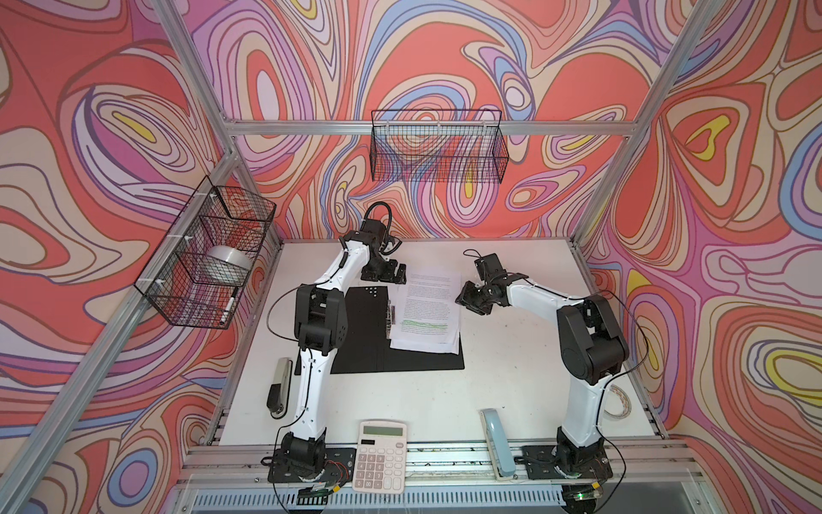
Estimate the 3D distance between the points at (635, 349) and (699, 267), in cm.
33.9
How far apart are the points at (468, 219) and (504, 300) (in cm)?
53.9
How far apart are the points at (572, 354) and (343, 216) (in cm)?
91.3
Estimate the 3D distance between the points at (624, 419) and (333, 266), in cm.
82.2
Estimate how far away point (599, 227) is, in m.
1.149
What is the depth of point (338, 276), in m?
0.659
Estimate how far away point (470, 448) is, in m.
0.782
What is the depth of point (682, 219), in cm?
78.6
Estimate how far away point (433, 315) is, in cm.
101.6
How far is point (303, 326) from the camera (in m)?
0.629
